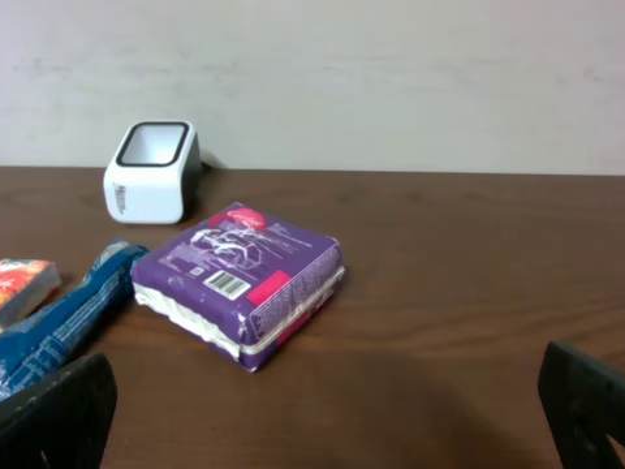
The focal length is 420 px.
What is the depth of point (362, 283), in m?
0.39
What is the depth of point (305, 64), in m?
0.52
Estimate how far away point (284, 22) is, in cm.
49.4
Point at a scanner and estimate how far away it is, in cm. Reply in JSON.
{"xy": [150, 172], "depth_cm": 44.8}
